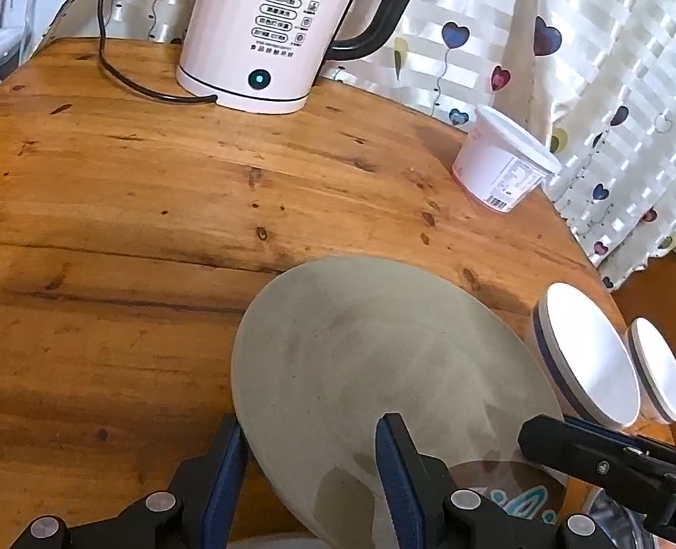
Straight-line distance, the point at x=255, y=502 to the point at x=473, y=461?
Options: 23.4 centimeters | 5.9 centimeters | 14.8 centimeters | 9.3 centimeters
9.3 centimeters
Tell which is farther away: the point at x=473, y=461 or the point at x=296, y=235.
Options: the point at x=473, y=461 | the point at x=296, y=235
the point at x=296, y=235
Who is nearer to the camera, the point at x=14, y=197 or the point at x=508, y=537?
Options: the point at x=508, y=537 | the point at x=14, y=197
the point at x=508, y=537
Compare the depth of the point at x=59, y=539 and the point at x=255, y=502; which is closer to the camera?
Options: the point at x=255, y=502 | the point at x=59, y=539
the point at x=59, y=539
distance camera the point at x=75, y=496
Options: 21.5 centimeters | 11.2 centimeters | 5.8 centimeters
11.2 centimeters
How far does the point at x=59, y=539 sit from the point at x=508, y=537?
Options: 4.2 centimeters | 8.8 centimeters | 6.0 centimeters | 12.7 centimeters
8.8 centimeters
